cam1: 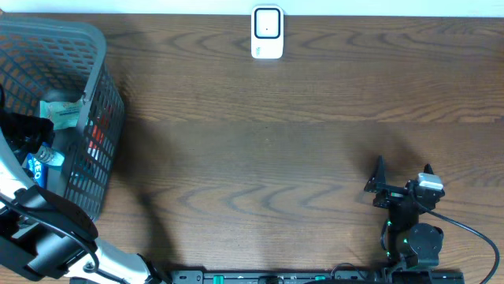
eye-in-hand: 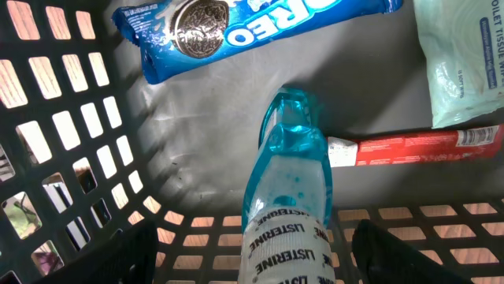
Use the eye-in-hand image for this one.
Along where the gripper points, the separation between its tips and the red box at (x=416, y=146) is 124mm.
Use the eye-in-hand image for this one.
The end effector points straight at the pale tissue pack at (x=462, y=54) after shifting 146mm right and 49mm up.
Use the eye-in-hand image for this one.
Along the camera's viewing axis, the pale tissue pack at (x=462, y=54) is 177mm out.
